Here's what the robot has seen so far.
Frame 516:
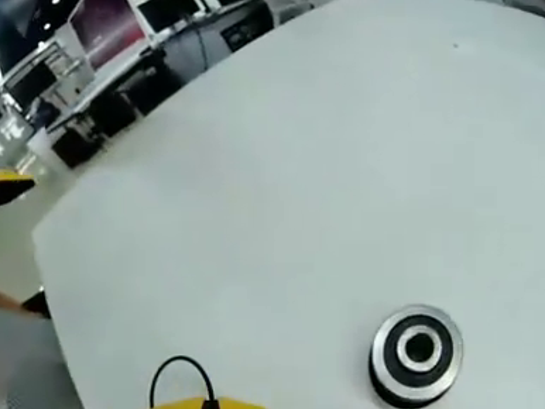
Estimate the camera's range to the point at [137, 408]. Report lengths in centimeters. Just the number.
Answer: 13.1
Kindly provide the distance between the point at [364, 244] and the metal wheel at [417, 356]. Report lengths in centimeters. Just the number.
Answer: 7.8
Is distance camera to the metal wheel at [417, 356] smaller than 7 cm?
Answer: No
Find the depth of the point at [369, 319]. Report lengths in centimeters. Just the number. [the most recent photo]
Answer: 13.6
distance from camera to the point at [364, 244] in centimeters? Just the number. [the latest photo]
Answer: 16.9
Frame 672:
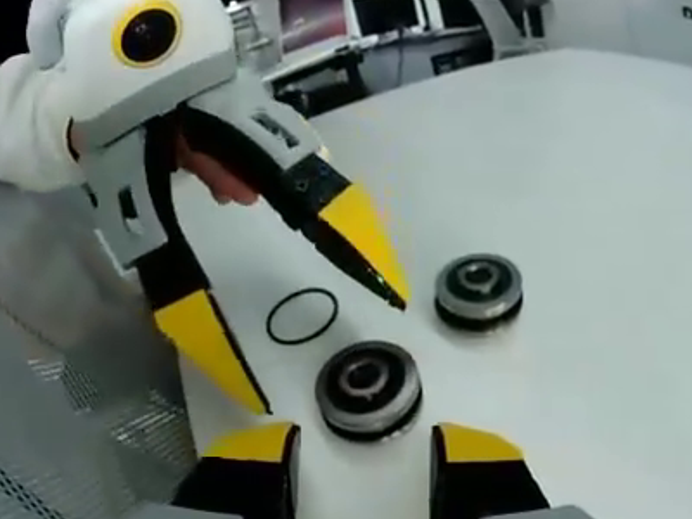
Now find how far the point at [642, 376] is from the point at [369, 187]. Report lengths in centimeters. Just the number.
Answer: 26.0
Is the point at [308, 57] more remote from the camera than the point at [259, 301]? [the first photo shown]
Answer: Yes
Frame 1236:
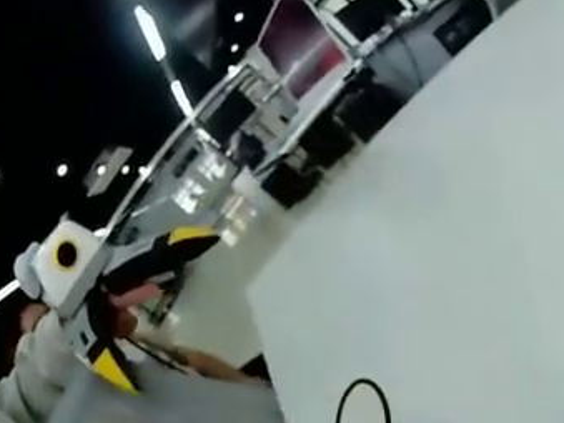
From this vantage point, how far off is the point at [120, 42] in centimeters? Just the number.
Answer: 310.1
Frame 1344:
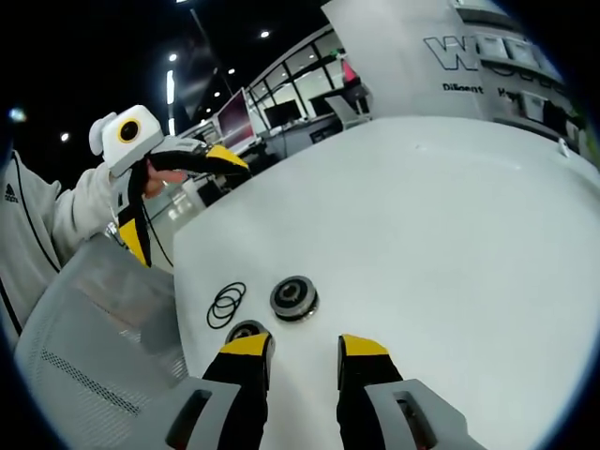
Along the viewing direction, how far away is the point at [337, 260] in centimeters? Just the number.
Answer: 20.6
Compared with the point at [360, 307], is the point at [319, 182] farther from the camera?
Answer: Yes
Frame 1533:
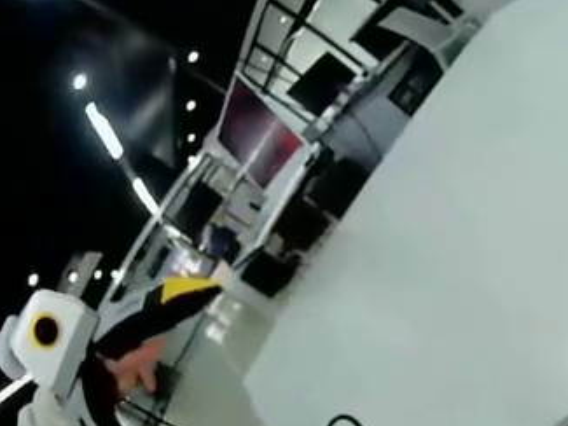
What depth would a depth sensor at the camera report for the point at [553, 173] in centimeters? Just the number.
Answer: 23.9
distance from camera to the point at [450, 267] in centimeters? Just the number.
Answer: 28.6
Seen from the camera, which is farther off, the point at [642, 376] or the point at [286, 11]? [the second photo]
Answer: point at [286, 11]
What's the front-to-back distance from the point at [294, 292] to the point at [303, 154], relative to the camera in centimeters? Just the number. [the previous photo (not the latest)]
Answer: 52.8
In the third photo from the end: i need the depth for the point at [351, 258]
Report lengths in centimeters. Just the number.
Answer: 35.3
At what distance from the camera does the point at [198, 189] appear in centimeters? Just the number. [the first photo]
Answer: 27.1
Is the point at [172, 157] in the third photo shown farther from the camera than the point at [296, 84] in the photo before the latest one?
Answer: Yes
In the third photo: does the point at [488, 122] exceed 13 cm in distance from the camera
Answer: Yes
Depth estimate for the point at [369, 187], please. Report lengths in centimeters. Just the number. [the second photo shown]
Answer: 32.0
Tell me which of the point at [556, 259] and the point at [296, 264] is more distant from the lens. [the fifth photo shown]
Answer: point at [296, 264]
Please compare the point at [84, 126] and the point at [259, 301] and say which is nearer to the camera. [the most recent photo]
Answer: point at [84, 126]
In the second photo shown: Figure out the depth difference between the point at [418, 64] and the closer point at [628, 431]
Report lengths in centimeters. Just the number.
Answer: 184.3
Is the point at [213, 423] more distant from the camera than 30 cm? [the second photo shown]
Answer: No
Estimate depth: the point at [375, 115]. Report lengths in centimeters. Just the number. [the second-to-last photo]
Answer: 194.9
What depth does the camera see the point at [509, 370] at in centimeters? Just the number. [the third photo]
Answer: 13.1
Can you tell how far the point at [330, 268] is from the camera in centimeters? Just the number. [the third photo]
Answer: 37.8
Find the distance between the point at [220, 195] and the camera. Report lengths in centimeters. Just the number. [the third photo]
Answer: 534.4
